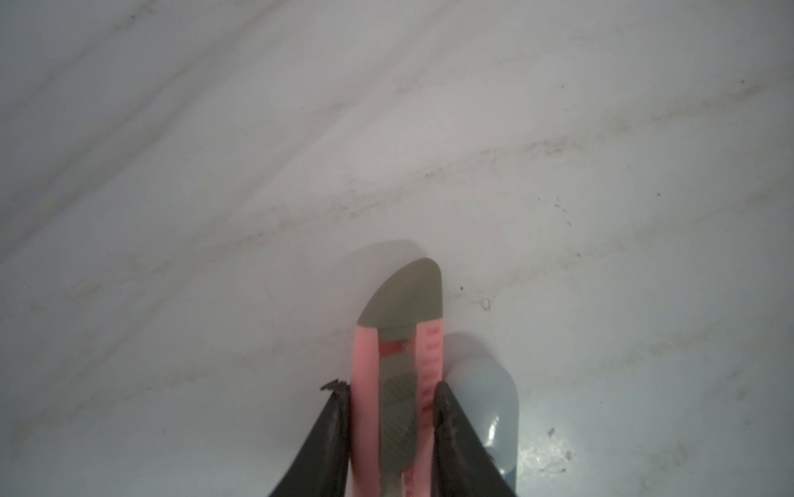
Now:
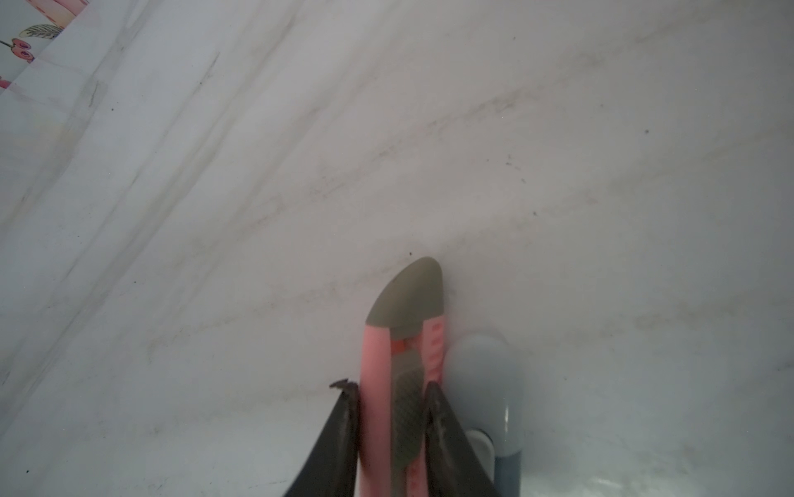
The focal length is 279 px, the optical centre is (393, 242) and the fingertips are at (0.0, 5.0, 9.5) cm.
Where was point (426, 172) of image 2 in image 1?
[478, 202]
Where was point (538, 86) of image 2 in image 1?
[583, 138]
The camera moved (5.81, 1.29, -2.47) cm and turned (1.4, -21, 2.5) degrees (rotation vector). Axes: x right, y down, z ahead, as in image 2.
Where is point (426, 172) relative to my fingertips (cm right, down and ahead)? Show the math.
Match in image 1: (478, 202)
Lens distortion: small
With the camera's turn undone = (478, 202) rotated by (-1.4, 21, -2.5) degrees = (608, 194)
Disparity in x = 608 - 426 = 182 px
Pixels from centre = 608 - 393 = 215 px
Depth = (focal length * move right - pixels from centre * move ahead) / disparity = (279 * 5.81 - 215 * (-2.47)) / 182 = (1620.99 - (-531.05)) / 182 = 2152.04 / 182 = 11.8 cm
Right of the camera ~ 1.4 cm
Down from the camera ~ -2.8 cm
Offset = (right, down, depth) - fingertips = (1.4, -2.8, 11.8) - (0.0, 5.0, 9.5) = (1.4, -7.8, 2.3) cm
Would closing now pinch that exact spot? no
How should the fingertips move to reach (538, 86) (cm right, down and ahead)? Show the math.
Match in image 1: (583, 138)
Lens distortion: small
With the camera's turn undone = (583, 138) rotated by (-1.4, 21, -2.5) degrees = (783, 88)
Disparity in x = 783 - 538 = 245 px
Pixels from centre = 783 - 393 = 390 px
Depth = (focal length * move right - pixels from centre * move ahead) / disparity = (279 * 5.81 - 390 * (-2.47)) / 245 = (1620.99 - (-963.3)) / 245 = 2584.29 / 245 = 10.5 cm
Right of the camera ~ 5.5 cm
Down from the camera ~ -5.5 cm
Offset = (right, down, depth) - fingertips = (5.5, -5.5, 10.5) - (0.0, 5.0, 9.5) = (5.5, -10.5, 1.0) cm
Would closing now pinch that exact spot? no
